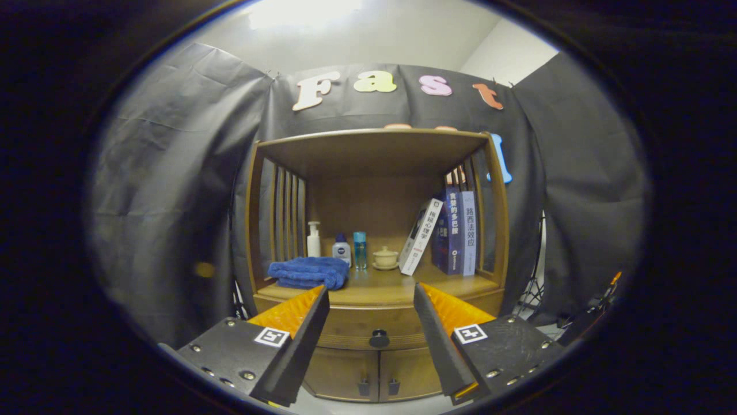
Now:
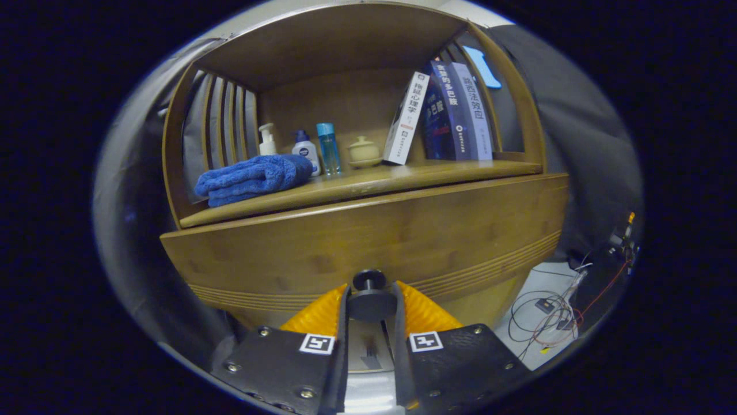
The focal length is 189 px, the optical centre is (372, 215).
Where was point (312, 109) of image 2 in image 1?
[349, 207]
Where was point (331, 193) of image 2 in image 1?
[364, 302]
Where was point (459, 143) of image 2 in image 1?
[452, 264]
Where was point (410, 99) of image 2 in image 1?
[424, 226]
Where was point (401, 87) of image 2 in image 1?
[420, 200]
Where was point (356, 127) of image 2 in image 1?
[382, 232]
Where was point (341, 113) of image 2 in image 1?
[371, 214]
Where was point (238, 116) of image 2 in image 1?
[293, 205]
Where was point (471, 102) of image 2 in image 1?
[467, 232]
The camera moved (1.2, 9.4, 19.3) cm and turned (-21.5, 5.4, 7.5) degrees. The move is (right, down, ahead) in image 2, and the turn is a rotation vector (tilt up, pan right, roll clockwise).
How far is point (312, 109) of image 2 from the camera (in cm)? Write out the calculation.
Same point in image 1: (349, 207)
Lens distortion: too large to triangulate
Depth by eye: about 43.8 cm
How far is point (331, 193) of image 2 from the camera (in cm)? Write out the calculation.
Same point in image 1: (364, 302)
Lens distortion: too large to triangulate
Depth by eye: about 17.6 cm
